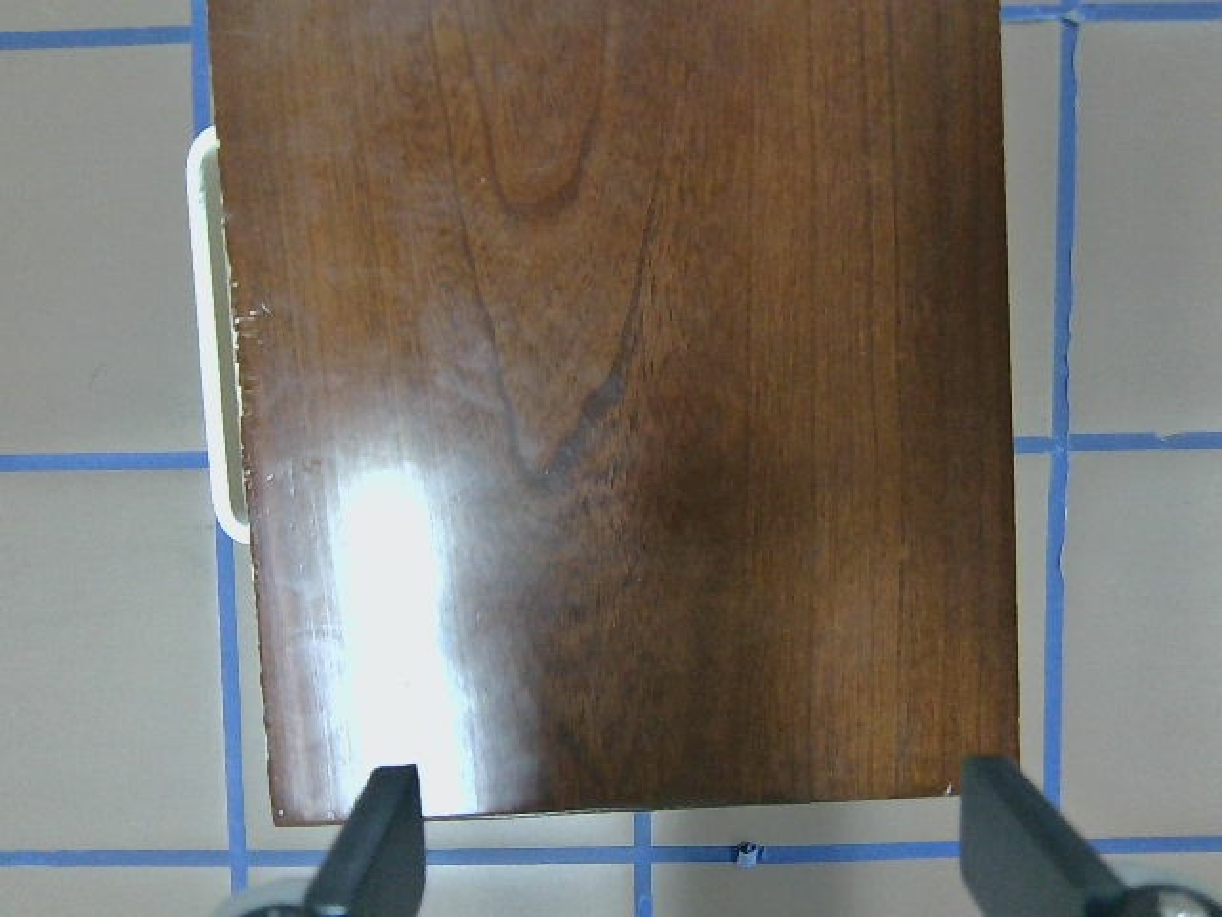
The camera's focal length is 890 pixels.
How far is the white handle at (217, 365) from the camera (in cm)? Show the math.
Real size ≈ 16.8 cm
Edge pixels: (198, 137), (233, 538)
Apparent size = √((233 − 198)² + (538 − 137)²) = 403 px
Depth = focal length × real size ÷ apparent size = 890 × 16.8 ÷ 403 = 37.1 cm
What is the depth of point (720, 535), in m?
0.302
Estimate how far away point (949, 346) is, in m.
0.297
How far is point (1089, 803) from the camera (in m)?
0.525
